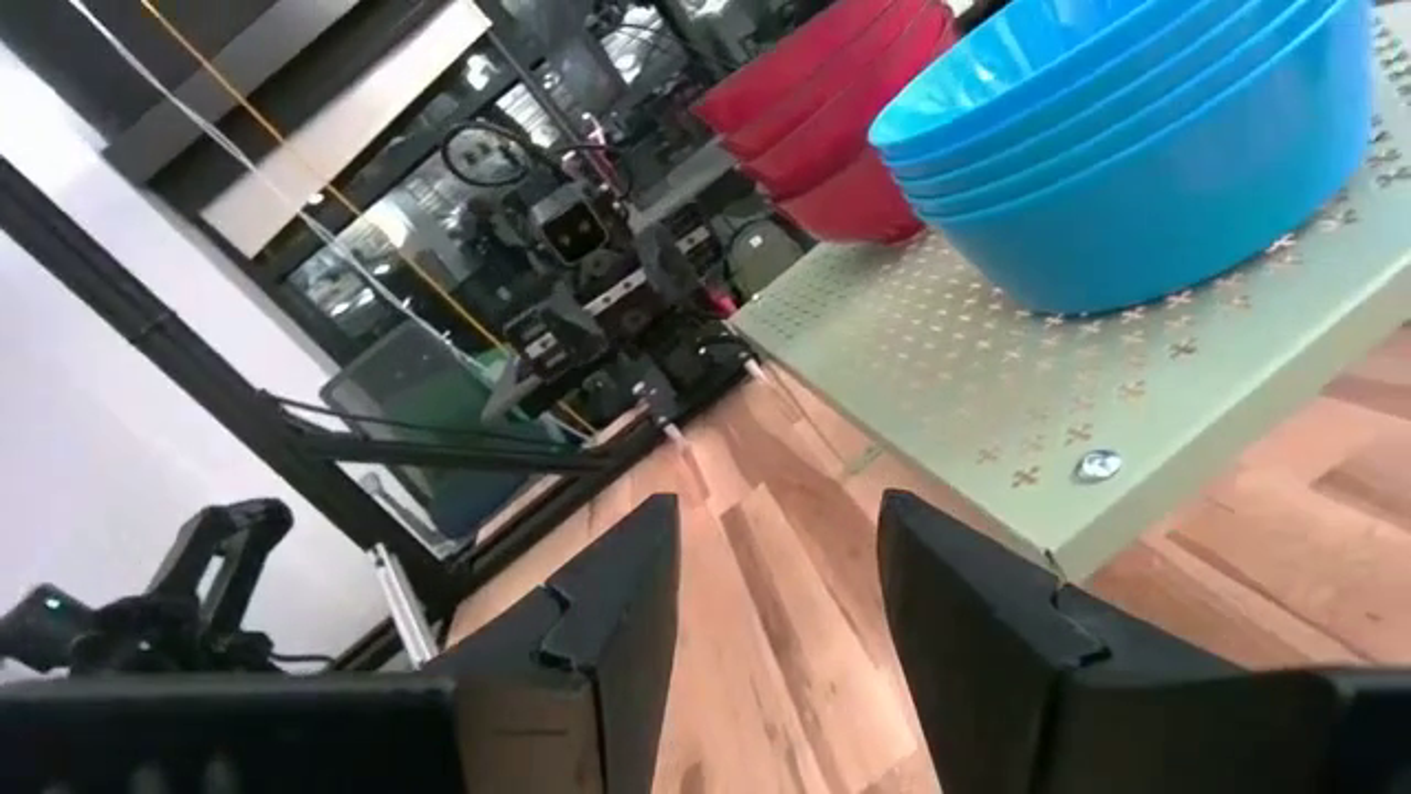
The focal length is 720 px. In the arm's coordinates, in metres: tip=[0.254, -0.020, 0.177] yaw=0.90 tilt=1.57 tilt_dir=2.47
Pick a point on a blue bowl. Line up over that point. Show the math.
Blue bowl: pixel (1178, 208)
Spot straight below the gripper: below the image
Gap right in the image ≈ 0.099 m
Gap up in the image ≈ 0.072 m
Image right, in the arm's axes = (cos(yaw), sin(yaw)) = (cos(0.90), sin(0.90)) = (0.622, 0.783)
Image up, in the arm's axes = (-sin(yaw), cos(yaw)) = (-0.783, 0.622)
Move = gap right × image right + gap up × image up = 0.099 × (0.622, 0.783) + 0.072 × (-0.783, 0.622) = (0.005, 0.122) m
Goal = tip + move = (0.254, -0.020) + (0.005, 0.122) = (0.259, 0.102) m
Distance to move = √(0.005² + 0.122²) = 0.122 m
Lined up before the move (within 0.02 m)? 0.122 ≥ 0.02, so no
